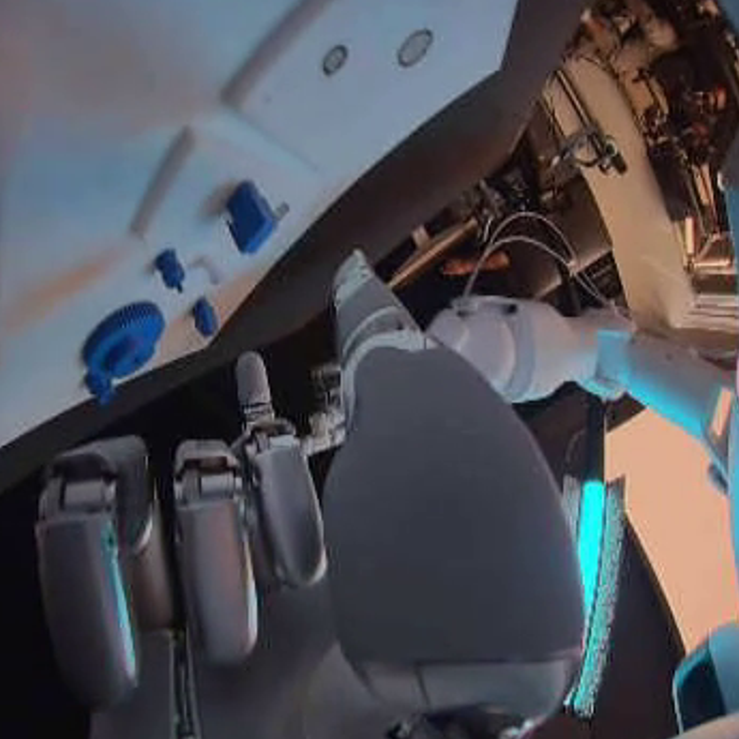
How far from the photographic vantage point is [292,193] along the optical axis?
18.4cm

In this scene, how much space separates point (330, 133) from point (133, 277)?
0.133m

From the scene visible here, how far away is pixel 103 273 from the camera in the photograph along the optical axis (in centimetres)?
10.5

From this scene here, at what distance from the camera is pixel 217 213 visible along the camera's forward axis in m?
0.142

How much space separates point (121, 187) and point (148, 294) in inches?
3.57

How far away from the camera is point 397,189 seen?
327 millimetres

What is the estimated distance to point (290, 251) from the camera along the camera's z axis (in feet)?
0.923

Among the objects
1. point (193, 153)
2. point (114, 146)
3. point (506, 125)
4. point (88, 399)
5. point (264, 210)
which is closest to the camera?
point (114, 146)

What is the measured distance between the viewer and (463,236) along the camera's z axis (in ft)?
4.782

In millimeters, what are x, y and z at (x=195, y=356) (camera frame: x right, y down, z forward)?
(-232, -19, 344)

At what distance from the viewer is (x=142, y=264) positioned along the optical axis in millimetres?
128

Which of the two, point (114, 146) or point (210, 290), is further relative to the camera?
point (210, 290)

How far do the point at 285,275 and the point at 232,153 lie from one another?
0.228 meters

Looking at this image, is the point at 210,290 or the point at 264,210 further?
the point at 210,290

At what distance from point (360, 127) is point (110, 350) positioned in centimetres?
20.1

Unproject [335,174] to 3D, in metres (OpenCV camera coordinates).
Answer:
(-0.023, -0.119, 0.201)

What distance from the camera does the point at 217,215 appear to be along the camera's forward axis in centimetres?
14.3

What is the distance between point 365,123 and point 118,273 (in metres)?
0.163

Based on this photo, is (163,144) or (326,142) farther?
(326,142)

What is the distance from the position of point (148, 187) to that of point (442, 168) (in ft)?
1.169

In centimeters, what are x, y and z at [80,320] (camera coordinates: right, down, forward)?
(-16.1, -2.9, 11.0)

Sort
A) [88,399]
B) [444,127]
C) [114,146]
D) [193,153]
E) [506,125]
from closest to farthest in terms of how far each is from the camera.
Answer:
[114,146]
[193,153]
[88,399]
[444,127]
[506,125]

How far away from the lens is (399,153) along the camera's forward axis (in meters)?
0.243
